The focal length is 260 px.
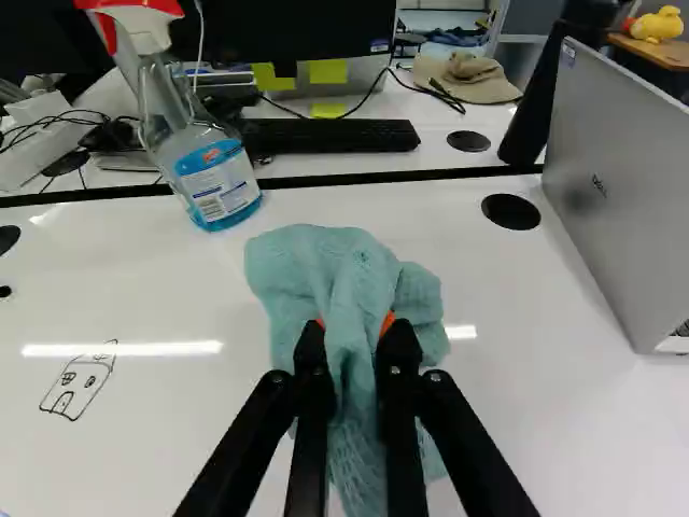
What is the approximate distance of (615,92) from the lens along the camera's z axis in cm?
23.0

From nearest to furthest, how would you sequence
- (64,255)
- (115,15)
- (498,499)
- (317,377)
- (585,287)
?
1. (498,499)
2. (317,377)
3. (115,15)
4. (585,287)
5. (64,255)

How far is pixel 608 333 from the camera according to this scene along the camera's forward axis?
0.285 metres

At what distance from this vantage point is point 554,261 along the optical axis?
1.144 feet

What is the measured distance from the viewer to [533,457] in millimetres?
217

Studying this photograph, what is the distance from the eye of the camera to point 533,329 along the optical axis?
0.290 m

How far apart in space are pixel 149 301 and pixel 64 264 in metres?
0.164

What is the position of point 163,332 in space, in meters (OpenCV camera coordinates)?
(-0.217, 0.073, 0.291)

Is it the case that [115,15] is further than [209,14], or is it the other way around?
[209,14]

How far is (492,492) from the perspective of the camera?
79 millimetres

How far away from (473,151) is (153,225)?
0.590 m

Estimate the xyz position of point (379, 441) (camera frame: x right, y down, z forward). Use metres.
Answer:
(0.011, 0.075, 0.112)

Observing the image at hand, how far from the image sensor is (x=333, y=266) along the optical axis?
14.3 cm

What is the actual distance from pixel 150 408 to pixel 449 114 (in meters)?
0.762

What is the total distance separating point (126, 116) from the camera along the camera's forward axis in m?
0.552

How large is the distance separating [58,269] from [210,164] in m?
0.265

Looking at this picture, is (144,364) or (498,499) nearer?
(498,499)

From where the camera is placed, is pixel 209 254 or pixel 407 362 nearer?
pixel 407 362

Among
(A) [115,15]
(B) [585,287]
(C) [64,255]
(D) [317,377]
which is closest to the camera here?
(D) [317,377]

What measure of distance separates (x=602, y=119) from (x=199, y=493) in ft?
1.377

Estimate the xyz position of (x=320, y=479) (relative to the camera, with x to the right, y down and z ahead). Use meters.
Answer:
(-0.011, 0.070, 0.084)

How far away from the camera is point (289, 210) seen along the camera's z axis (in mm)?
418

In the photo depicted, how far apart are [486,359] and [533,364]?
0.159 feet
